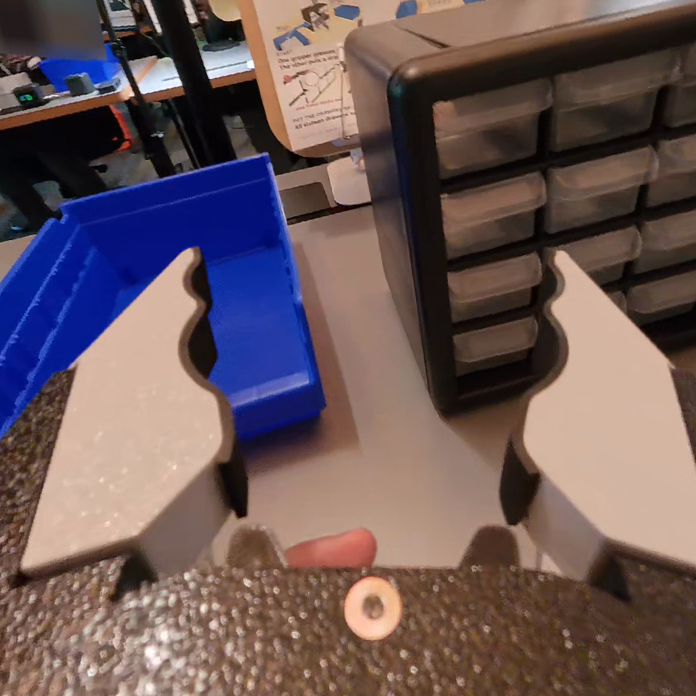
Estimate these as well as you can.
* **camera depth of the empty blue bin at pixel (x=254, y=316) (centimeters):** 43.2
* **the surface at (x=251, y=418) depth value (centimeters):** 29.5
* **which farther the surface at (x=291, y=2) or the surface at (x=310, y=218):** surface at (x=310, y=218)
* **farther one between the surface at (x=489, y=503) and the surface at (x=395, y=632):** surface at (x=489, y=503)
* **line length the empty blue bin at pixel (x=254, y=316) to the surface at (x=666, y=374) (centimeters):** 37.9
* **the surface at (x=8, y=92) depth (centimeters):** 160.5
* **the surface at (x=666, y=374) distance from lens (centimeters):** 8.4
